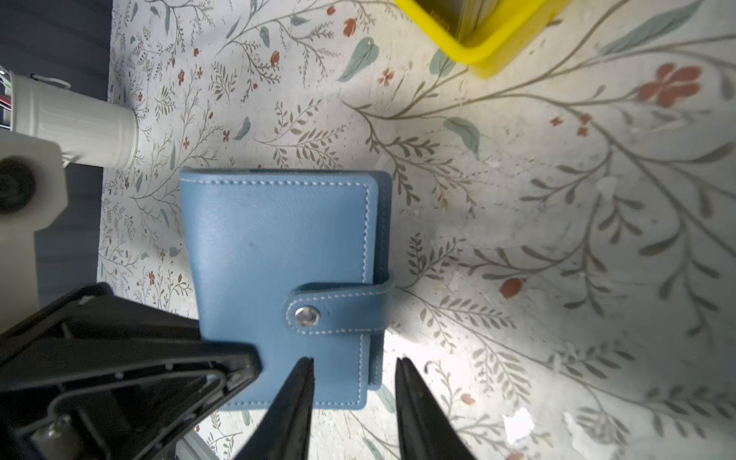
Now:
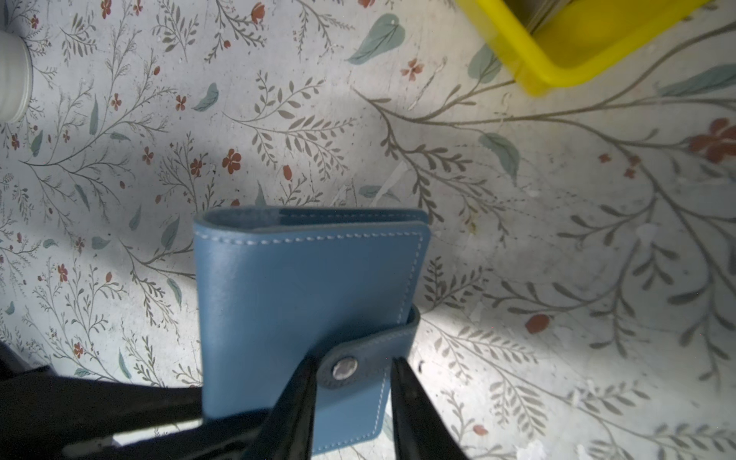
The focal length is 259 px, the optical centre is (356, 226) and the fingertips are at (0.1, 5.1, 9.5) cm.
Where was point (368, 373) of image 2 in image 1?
[335, 329]
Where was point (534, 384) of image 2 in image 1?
[514, 349]
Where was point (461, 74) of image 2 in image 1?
[424, 73]
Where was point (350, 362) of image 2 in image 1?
[312, 312]
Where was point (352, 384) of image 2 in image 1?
[319, 337]
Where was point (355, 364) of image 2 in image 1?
[317, 315]
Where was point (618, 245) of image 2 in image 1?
[580, 202]
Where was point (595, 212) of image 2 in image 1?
[554, 174]
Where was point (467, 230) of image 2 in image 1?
[440, 206]
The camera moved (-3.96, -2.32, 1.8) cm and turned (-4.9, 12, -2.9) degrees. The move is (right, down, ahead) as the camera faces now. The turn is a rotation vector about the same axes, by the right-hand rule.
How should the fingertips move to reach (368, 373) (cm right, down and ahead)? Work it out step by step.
In image 1: (335, 329)
Lens distortion: small
Without the rotation = (335, 329) rotated by (4.9, -12, 2.9) degrees = (275, 305)
Shift in x = 275 − 368 = -93 px
Pixels from centre = 275 − 356 = -81 px
Depth = (focal length × move right − pixels from centre × move ahead) / shift = (259 × (-3.96) − (-81) × 1.8) / (-93) = (-1025.64 − (-145.8)) / (-93) = -879.84 / (-93) = 9.5 cm
Right of the camera ≈ 0.4 cm
Down from the camera ≈ 5.1 cm
From the fingertips = (right, down, depth) − fingertips = (0.4, 5.1, 9.5) − (0.1, 5.1, 9.5) = (0.3, 0.0, 0.0) cm
Would closing now pinch that exact spot? yes
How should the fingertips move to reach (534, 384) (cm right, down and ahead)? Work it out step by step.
In image 1: (514, 349)
Lens distortion: small
Without the rotation = (514, 349) rotated by (4.9, -12, 2.9) degrees = (438, 319)
Shift in x = 438 − 534 = -96 px
Pixels from centre = 438 − 356 = 82 px
Depth = (focal length × move right − pixels from centre × move ahead) / shift = (259 × (-3.96) − 82 × 1.8) / (-96) = (-1025.64 − 147.6) / (-96) = -1173.24 / (-96) = 12.2 cm
Right of the camera ≈ 8.4 cm
Down from the camera ≈ 7.0 cm
From the fingertips = (right, down, depth) − fingertips = (8.4, 7.0, 12.2) − (0.1, 5.1, 9.5) = (8.3, 1.9, 2.7) cm
Would closing now pinch that exact spot? no
